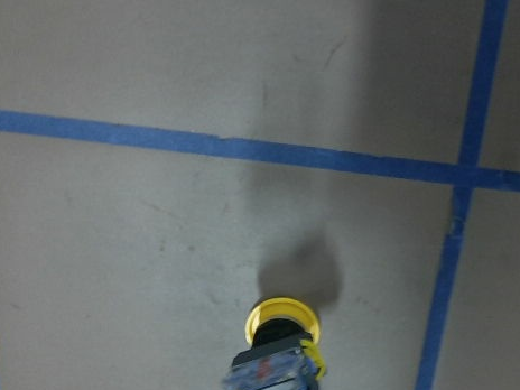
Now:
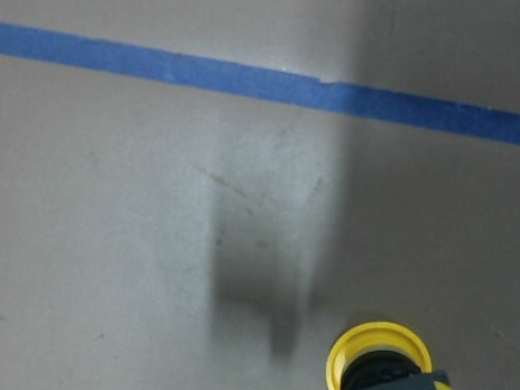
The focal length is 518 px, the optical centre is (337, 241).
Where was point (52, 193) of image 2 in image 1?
[42, 222]
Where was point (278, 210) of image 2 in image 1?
[200, 225]
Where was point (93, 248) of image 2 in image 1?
[75, 257]
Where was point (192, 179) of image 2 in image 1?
[138, 208]
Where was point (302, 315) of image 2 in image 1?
[225, 295]
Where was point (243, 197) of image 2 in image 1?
[175, 218]
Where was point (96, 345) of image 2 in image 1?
[85, 322]
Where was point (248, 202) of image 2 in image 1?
[178, 221]
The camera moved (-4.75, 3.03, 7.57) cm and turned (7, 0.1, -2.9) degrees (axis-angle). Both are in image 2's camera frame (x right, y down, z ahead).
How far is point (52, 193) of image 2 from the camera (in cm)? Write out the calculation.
Same point in image 1: (42, 222)
Lens distortion: small
Corrected for the turn = (42, 222) rotated by (-7, -0.1, 2.9) degrees = (40, 270)
Disparity in y = 270 - 193 = 77 px
Pixels from centre = 270 - 241 = 29 px
Depth = (focal length * move down - pixels from centre * move ahead) / disparity = (518 * 3.03 - 29 * 7.57) / 77 = (1569.54 - 219.53) / 77 = 1350.01 / 77 = 17.5 cm
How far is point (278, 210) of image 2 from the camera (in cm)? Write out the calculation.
Same point in image 1: (200, 225)
Lens distortion: small
Corrected for the turn = (200, 225) rotated by (-7, -0.1, 2.9) degrees = (198, 281)
Disparity in x = 198 - 278 = -80 px
Pixels from centre = 198 - 337 = -139 px
Depth = (focal length * move right - pixels from centre * move ahead) / disparity = (518 * (-4.75) - (-139) * 7.57) / (-80) = (-2460.5 - (-1052.23)) / (-80) = -1408.27 / (-80) = 17.6 cm
